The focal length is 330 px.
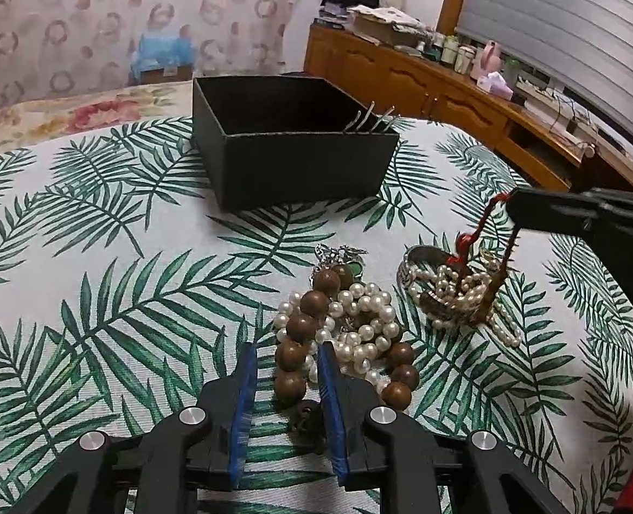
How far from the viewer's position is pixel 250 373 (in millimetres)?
100

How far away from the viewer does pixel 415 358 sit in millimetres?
165

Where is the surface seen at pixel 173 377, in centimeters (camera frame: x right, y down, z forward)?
(-6.2, 5.3, 13.0)

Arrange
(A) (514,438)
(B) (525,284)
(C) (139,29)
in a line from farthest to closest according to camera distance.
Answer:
(C) (139,29) → (B) (525,284) → (A) (514,438)

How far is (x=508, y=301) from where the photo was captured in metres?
0.214

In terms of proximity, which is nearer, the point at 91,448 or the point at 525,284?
the point at 91,448

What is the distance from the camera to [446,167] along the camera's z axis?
34.5 cm

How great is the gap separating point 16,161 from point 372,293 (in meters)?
0.334

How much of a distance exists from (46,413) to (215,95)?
266mm

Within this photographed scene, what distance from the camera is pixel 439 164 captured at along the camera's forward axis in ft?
1.140

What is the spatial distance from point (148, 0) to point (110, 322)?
2.058 metres

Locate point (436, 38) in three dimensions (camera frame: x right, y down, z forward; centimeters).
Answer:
(70.7, -124.3, 151.6)

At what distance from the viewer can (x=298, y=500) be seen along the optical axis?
0.345 feet

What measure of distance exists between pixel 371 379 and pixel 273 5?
224.1 cm

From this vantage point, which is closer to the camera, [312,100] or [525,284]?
[525,284]

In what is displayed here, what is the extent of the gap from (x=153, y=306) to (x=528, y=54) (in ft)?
6.440

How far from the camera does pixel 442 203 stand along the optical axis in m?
0.284

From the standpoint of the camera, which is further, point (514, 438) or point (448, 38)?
point (448, 38)

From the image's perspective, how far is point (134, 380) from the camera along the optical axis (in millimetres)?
123

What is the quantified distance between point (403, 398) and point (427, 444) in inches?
2.55

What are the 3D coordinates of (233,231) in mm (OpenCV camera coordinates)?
(-51, -16, 203)

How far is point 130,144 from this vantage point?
255mm

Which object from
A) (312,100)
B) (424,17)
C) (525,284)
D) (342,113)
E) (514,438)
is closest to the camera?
(514,438)
